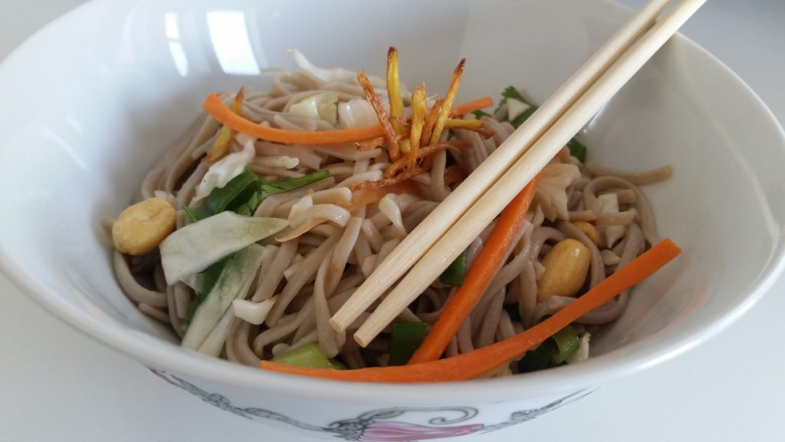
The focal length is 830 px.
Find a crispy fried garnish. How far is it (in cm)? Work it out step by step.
Location: (395, 97)
Edge pixels: (390, 46), (403, 153)
Size in pixels = sqrt((403 - 390)^2 + (153 - 46)^2) = 108 px
True size ≈ 2.3 cm
Depth = focal length * true size / size in pixels = 830 * 2.3 / 108 = 17.7 cm
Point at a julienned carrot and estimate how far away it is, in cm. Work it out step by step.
Location: (505, 346)
Edge pixels: (264, 368), (678, 252)
Size in pixels = sqrt((678 - 264)^2 + (368 - 252)^2) = 430 px
True size ≈ 8.0 cm
Depth = focal length * true size / size in pixels = 830 * 8.0 / 430 = 15.4 cm
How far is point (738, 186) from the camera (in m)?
0.169
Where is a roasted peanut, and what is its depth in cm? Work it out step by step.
Location: (142, 225)
Edge pixels: (115, 245), (172, 207)
Size in pixels = sqrt((172 - 115)^2 + (245 - 207)^2) = 69 px
True size ≈ 1.5 cm
Depth = focal length * true size / size in pixels = 830 * 1.5 / 69 = 18.0 cm
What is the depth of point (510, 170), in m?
0.165
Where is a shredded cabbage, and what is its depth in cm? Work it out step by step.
Location: (211, 242)
Edge pixels: (161, 262), (285, 219)
Size in pixels = sqrt((285 - 161)^2 + (262 - 219)^2) = 131 px
True size ≈ 2.7 cm
Depth = focal length * true size / size in pixels = 830 * 2.7 / 131 = 17.1 cm
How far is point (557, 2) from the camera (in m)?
0.227
